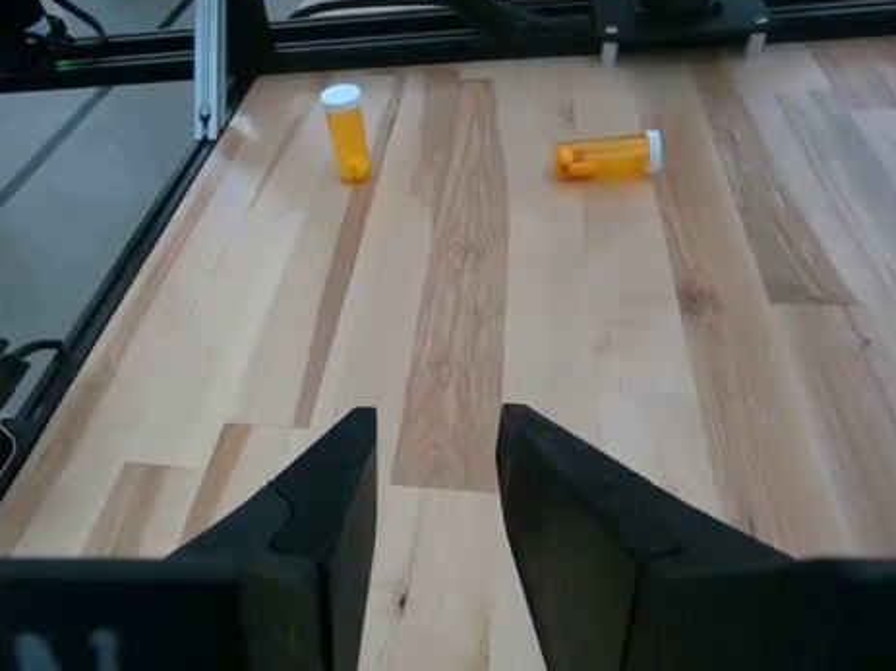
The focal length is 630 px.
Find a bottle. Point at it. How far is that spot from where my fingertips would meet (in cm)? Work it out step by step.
Where the fingertips would meet: pixel (439, 432), depth ≈ 10.9 cm
Bottle: pixel (610, 157), depth ≈ 39.5 cm
Ahead = object depth − fingertip depth = 39.5 − 10.9 = 28.6 cm
Right of the fingertips ≈ 13.6 cm
Down from the fingertips ≈ -12.5 cm
Distance = √(ahead² + right² + down²) = √(28.6² + 13.6² + (-12.5)²) = 34.0 cm
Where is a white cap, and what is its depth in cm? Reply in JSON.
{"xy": [339, 97], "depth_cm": 40.2}
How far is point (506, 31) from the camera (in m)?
0.523
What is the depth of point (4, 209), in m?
2.029
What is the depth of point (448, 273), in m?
0.365
